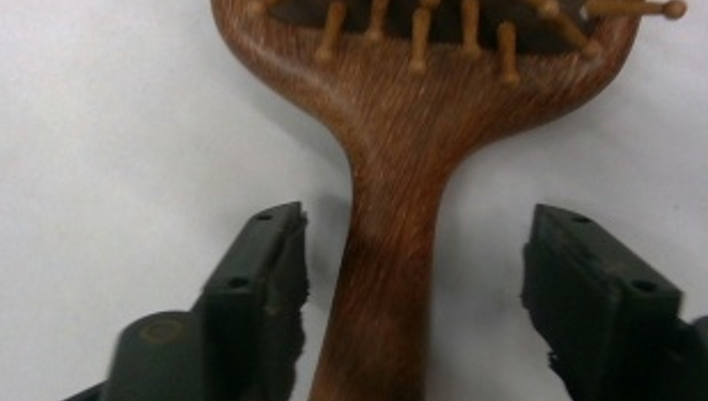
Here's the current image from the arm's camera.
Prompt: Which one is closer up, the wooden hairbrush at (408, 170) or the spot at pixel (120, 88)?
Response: The wooden hairbrush at (408, 170)

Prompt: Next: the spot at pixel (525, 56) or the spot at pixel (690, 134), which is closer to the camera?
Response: The spot at pixel (525, 56)

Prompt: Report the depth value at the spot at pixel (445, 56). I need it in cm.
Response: 7.8 centimetres

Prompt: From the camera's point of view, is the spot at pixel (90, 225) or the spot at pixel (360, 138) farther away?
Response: The spot at pixel (90, 225)

